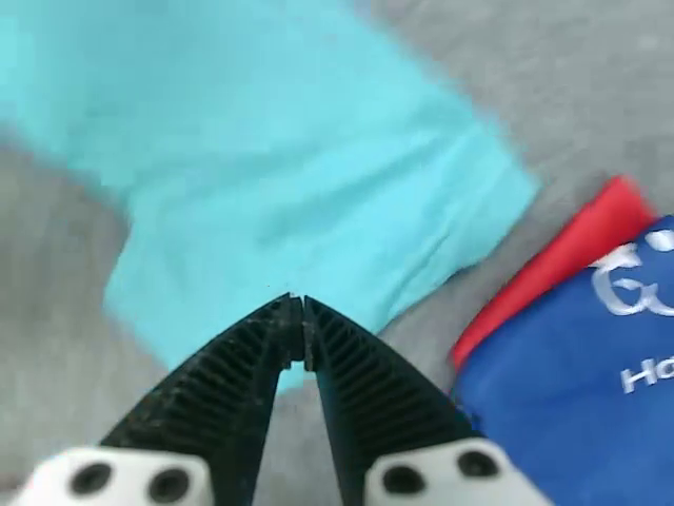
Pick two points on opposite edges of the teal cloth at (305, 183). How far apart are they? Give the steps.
Real span ≈ 23.3 cm
Edges: (88, 183), (535, 183)
Span in pixels = 535 - 88 = 447 px
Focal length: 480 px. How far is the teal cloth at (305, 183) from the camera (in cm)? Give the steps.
Distance = focal length · real span / span in pixels = 480 · 23.3 / 447 = 25.0 cm
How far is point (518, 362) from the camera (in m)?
0.24
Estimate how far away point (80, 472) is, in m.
0.07
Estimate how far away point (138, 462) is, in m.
0.08
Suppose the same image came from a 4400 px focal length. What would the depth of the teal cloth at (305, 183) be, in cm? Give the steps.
Distance = focal length · real span / span in pixels = 4400 · 23.3 / 447 = 229.4 cm
